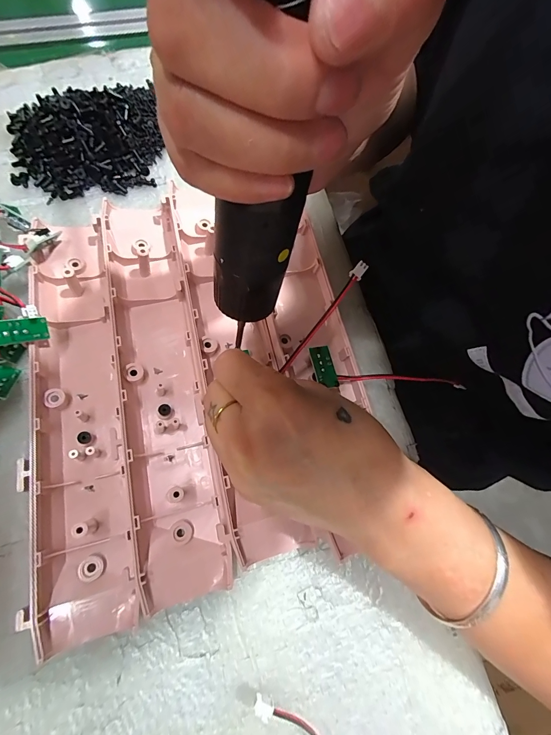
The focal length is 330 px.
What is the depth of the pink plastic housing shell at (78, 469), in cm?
21.5
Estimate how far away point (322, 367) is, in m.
0.215
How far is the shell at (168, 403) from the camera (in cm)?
22.3
